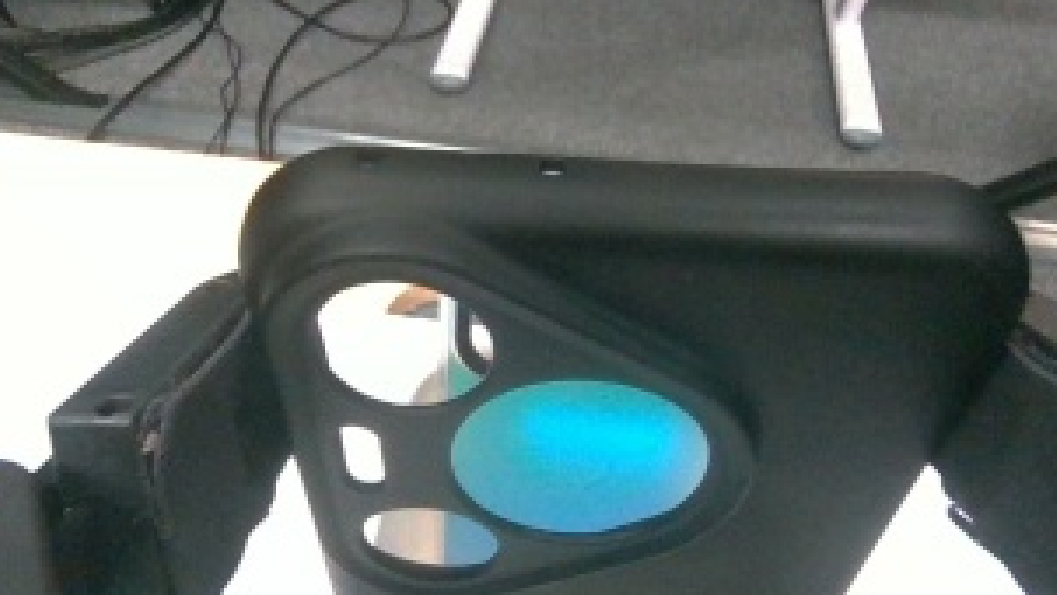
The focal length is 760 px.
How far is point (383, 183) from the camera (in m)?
0.072
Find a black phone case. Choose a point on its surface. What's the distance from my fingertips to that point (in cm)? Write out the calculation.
Where the fingertips would meet: at (583, 308), depth ≈ 11.2 cm
Black phone case: at (624, 425), depth ≈ 8.2 cm
Forward = object depth − fingertip depth = 8.2 − 11.2 = -3.0 cm
Right of the fingertips ≈ 0.2 cm
Down from the fingertips ≈ 1.1 cm
Distance = √(forward² + right² + down²) = √((-3.0)² + 0.2² + 1.1²) = 3.2 cm
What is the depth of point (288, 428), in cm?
8.6
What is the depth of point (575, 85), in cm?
143.9
